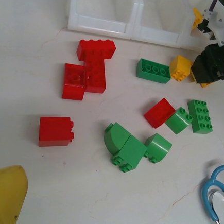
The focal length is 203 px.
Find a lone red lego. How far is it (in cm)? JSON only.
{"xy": [55, 130], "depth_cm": 25.9}
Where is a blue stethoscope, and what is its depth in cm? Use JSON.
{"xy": [219, 193], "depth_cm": 34.7}
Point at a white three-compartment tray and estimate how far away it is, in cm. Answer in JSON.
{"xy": [103, 26], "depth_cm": 36.7}
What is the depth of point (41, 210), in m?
0.24
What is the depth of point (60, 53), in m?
0.35
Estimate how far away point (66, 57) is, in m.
0.35
